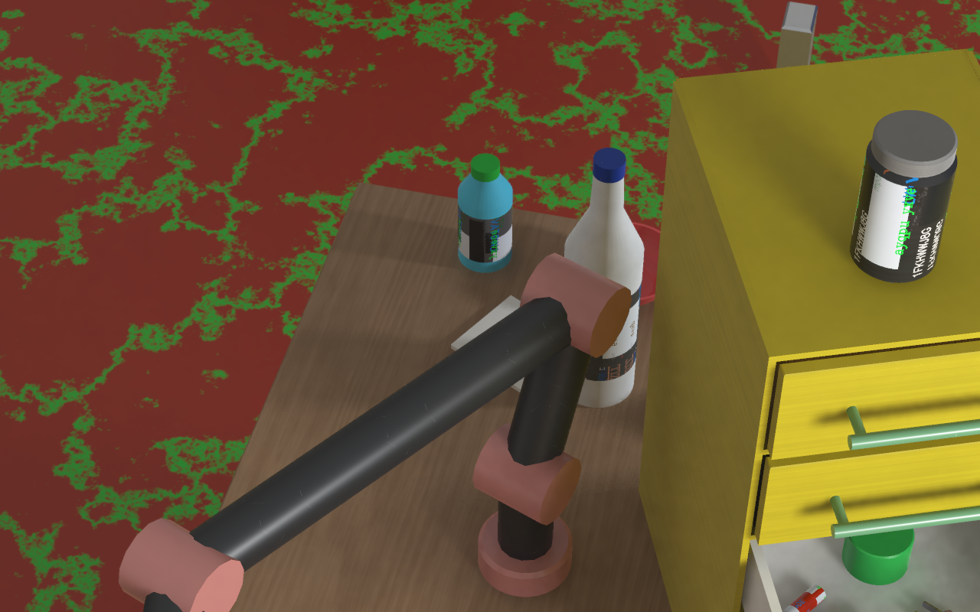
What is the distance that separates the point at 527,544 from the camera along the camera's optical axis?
1978mm

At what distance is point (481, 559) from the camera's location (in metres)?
2.007

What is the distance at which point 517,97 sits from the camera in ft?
12.293

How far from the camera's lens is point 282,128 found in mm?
3686

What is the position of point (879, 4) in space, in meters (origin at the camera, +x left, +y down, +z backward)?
(-0.707, -0.548, -3.935)

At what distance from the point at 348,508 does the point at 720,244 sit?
595mm

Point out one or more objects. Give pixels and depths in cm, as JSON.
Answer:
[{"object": "jar", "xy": [904, 196], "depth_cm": 150.6}, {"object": "bottle", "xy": [485, 216], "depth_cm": 224.8}]

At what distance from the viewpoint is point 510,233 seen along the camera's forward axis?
7.512ft

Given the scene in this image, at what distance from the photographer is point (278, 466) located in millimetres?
2118

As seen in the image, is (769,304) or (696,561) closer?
(769,304)

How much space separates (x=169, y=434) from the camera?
320.6cm

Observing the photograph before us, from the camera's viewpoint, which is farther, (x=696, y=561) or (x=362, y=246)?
(x=362, y=246)

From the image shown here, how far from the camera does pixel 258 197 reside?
11.700ft

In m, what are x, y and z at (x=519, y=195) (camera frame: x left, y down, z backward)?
(-0.049, -0.182, -3.573)

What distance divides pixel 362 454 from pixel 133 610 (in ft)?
4.331

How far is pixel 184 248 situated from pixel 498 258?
1.287 metres

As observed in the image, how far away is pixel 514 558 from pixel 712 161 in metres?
0.499

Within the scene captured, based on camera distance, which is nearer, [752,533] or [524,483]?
[752,533]
